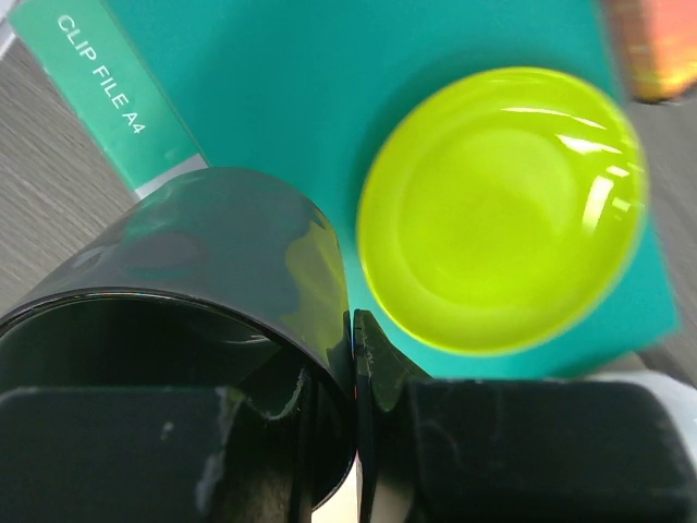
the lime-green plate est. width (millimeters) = 151
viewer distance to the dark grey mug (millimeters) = 95
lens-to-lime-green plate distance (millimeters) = 224
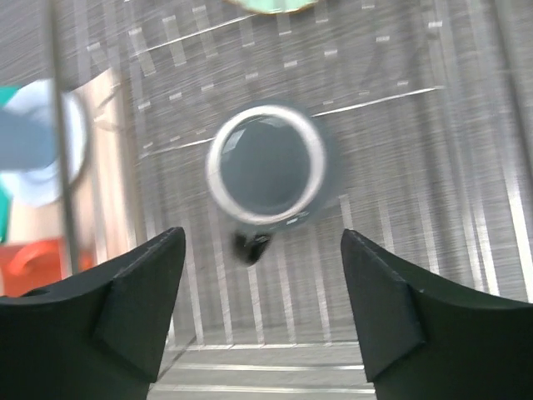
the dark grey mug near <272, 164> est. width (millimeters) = 80
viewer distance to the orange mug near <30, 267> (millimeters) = 289
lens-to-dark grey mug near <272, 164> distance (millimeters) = 199
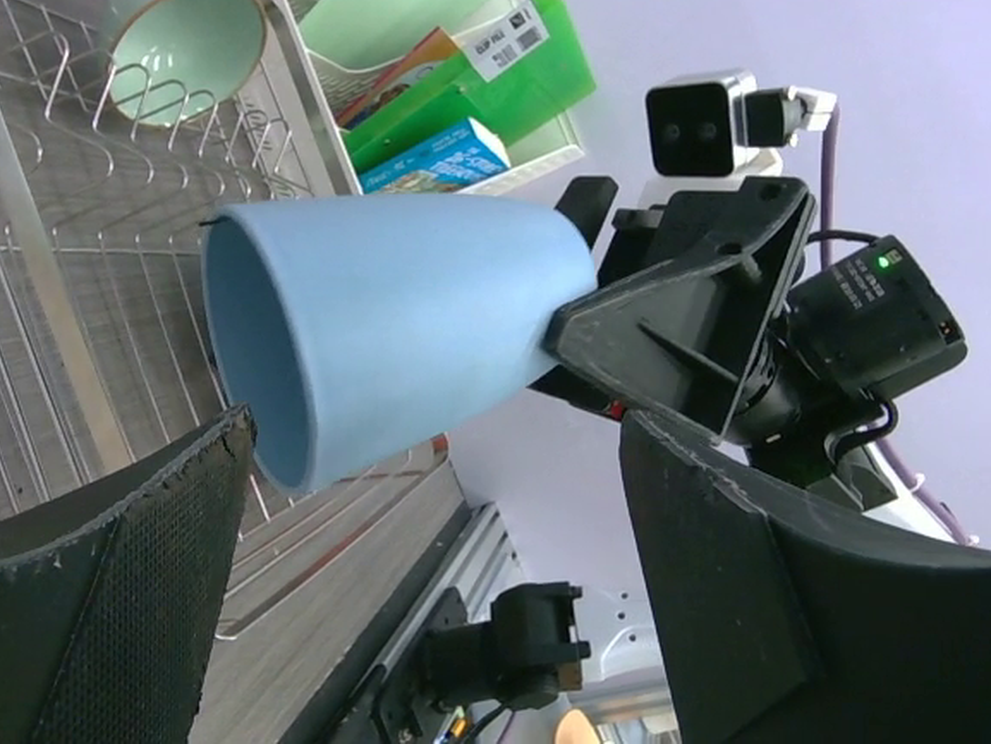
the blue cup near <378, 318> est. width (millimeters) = 65
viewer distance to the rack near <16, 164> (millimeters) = 259
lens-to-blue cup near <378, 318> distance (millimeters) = 153
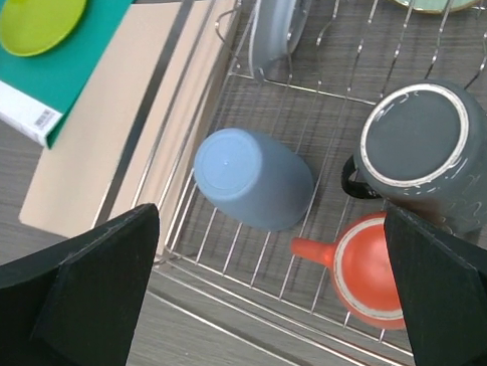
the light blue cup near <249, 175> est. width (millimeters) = 63
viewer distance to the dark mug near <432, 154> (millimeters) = 244
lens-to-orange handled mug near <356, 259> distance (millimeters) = 225
